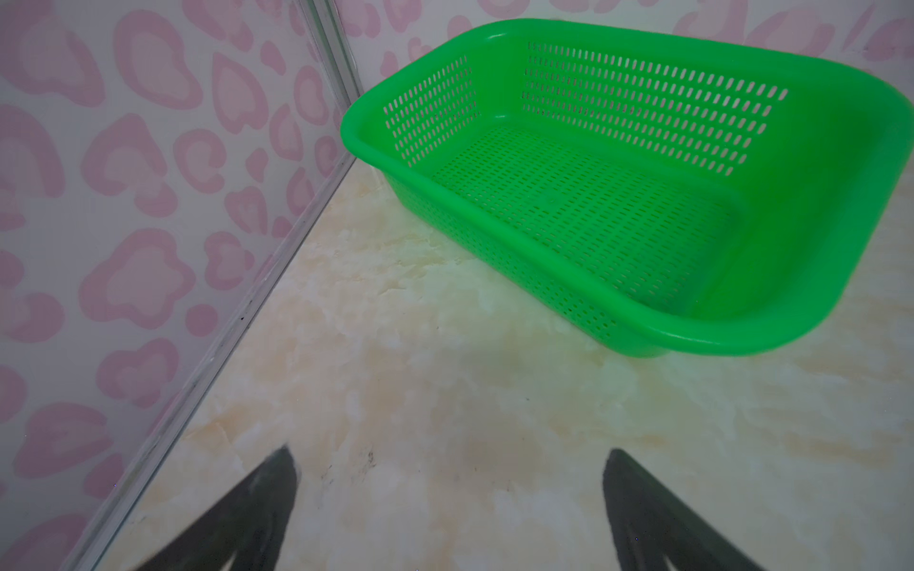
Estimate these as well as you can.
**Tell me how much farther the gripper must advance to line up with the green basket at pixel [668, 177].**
27cm

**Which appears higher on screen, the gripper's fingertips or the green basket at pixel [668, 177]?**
the green basket at pixel [668, 177]

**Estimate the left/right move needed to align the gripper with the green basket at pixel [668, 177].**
right: 23cm

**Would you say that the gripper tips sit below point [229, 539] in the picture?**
no

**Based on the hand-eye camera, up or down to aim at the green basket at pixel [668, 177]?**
up

